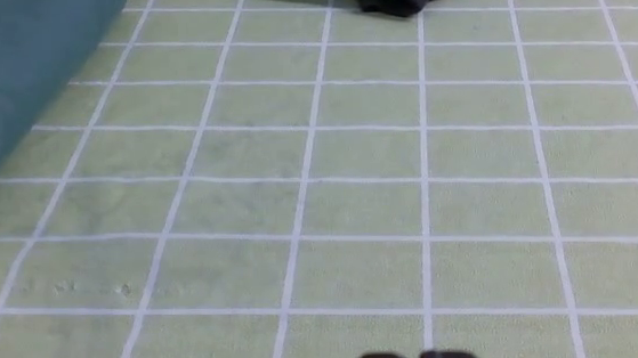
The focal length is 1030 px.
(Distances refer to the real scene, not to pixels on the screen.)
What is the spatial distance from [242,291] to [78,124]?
139 mm

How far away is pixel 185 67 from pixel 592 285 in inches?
9.08

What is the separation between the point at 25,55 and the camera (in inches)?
16.93

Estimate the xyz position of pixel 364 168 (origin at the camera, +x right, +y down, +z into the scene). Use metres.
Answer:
(0.019, -0.004, 0.421)

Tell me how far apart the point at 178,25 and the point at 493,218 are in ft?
0.73

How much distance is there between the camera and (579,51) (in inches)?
19.54

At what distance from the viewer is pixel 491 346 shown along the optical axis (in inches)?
13.09

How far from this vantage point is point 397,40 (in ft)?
1.68

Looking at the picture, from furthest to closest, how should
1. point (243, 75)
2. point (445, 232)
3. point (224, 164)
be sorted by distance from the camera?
1. point (243, 75)
2. point (224, 164)
3. point (445, 232)

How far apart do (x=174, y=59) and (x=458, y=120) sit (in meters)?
0.14

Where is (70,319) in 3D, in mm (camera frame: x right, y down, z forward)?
(-83, 47, 353)

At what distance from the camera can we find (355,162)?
42.4cm

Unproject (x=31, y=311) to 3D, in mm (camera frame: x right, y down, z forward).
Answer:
(-96, 45, 357)

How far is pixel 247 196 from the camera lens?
40.7 centimetres

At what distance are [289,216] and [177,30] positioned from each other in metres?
0.17

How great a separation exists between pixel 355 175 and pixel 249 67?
105 mm

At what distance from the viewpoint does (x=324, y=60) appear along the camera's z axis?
498 mm

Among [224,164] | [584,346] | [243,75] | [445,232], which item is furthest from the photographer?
[243,75]

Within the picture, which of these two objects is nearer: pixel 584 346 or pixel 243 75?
pixel 584 346

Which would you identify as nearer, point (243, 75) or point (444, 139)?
point (444, 139)

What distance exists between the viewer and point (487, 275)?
36.1 centimetres

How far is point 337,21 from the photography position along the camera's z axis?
1.752ft

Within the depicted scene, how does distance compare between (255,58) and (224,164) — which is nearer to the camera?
(224,164)
